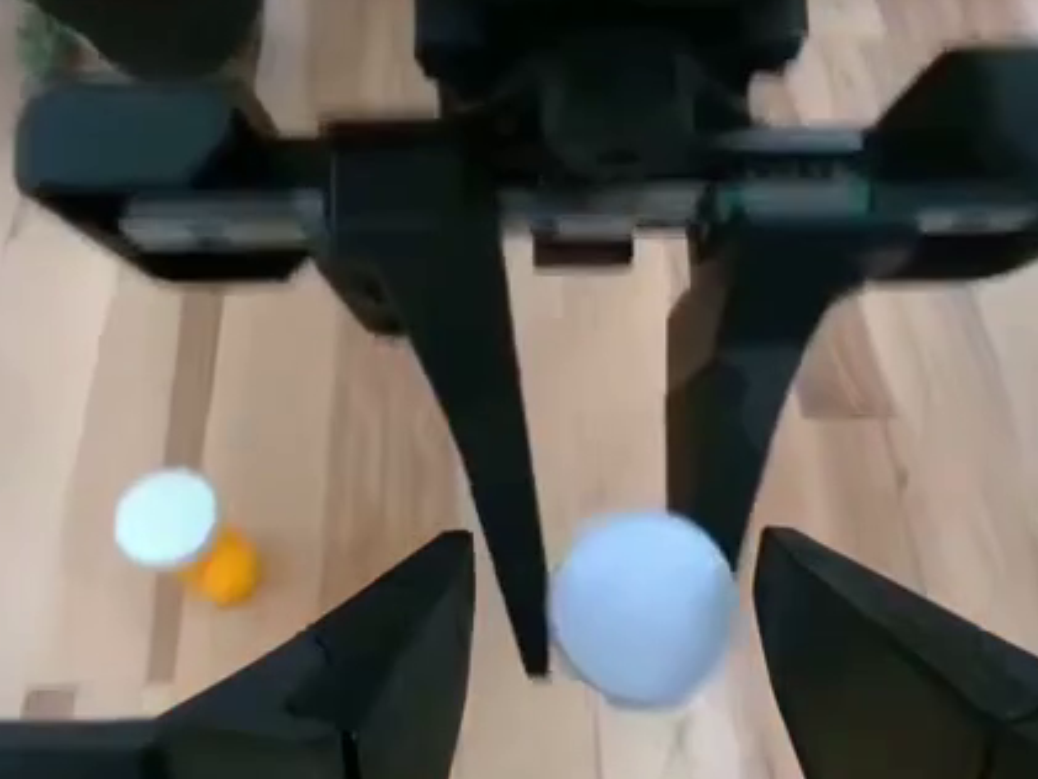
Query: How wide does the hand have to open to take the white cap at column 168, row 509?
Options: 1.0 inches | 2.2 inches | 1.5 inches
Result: 1.0 inches
